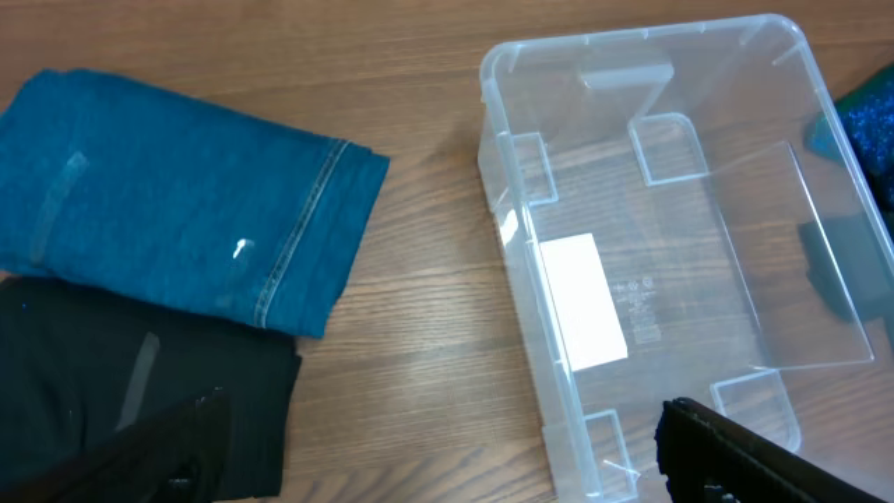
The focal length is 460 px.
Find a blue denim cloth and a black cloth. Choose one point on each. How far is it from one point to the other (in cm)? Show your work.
Blue denim cloth: pixel (185, 204), depth ≈ 36.5 cm
Black cloth: pixel (76, 330), depth ≈ 34.7 cm
Gap across the image ≈ 12.4 cm
Depth gap = 36.5 - 34.7 = 1.8 cm
Total distance = sqrt(gap across the image^2 + depth gap^2) = sqrt(12.4^2 + 1.8^2) = 12.5 cm
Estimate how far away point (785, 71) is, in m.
0.380
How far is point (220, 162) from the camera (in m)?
0.379
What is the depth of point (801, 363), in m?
0.413
